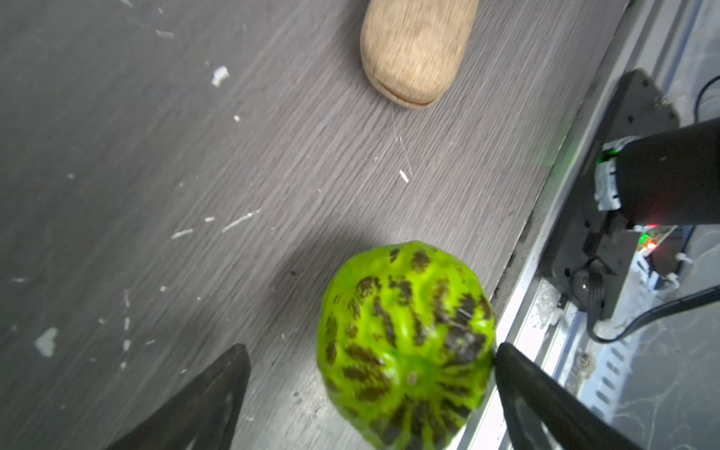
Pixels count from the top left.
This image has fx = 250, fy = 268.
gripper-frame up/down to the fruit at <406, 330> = up: 1.0 inches
